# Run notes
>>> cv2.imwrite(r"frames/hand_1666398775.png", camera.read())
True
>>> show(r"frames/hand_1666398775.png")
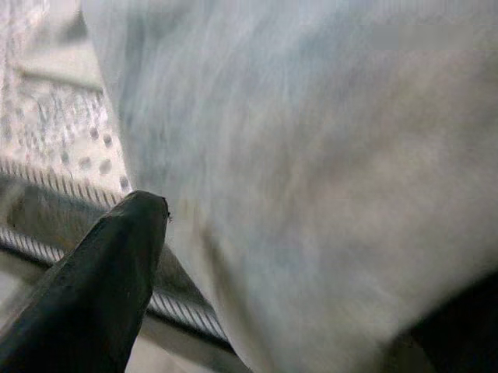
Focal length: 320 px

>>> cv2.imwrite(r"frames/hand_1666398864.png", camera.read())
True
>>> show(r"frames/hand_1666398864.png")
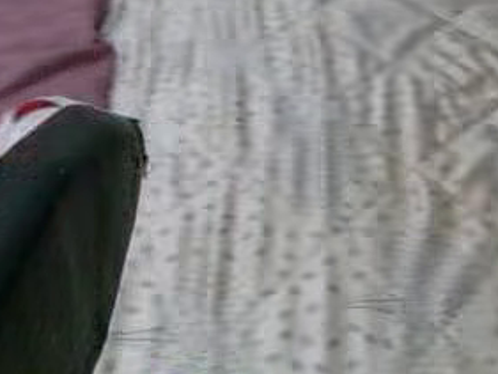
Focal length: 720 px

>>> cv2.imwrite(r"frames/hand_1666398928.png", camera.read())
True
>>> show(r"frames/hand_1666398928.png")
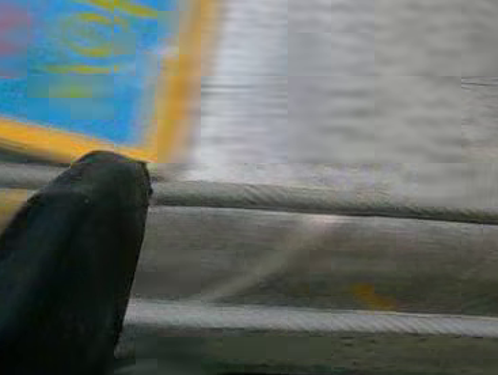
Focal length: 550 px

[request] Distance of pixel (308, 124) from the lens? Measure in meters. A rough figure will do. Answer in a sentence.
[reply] I'd estimate 0.28 metres.
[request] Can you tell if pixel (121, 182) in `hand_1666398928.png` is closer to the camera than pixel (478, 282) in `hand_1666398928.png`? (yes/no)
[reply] Yes
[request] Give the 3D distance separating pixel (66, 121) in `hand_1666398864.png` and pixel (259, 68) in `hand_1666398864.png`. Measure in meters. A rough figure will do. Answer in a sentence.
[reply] I get 0.51 metres.
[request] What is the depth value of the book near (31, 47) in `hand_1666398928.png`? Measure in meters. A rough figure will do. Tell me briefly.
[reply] Somewhere near 0.27 metres.
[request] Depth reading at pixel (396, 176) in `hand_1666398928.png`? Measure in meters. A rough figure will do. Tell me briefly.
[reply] Roughly 0.27 metres from the viewpoint.
